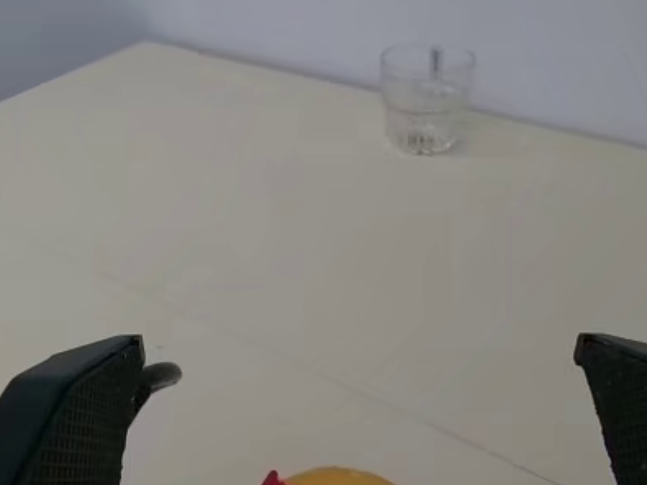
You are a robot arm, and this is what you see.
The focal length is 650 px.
Input: how far the spot at x=82, y=474 from the spot at x=408, y=374
I need it in centimeters. Digits only.
Output: 32.0
Input: Please tell me the depth of the spot at x=461, y=46 as seen from the camera. I need it in centimeters. Digits only.
Output: 64.0
Input: Compare the spot at x=477, y=53 with the spot at x=390, y=389: which one is closer to the camera?
Output: spot at x=390, y=389
Input: Could you estimate how far the spot at x=456, y=107 is from the camera in centimeters? Digits only.
Output: 59.3
Input: How far would I have to move to get from the spot at x=390, y=389 to the spot at x=456, y=107 in a straight line in centimeters? Digits only.
Output: 31.4
